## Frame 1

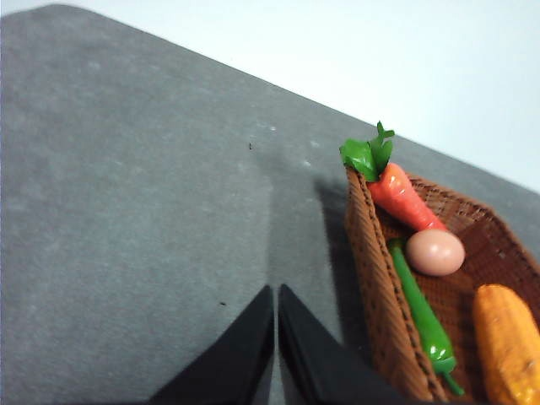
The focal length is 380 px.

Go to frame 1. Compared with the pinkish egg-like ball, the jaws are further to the left in the image.
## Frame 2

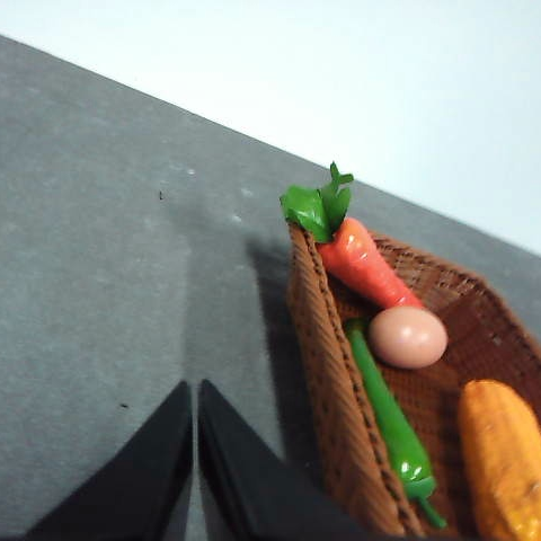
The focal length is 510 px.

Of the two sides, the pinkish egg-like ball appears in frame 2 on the right.
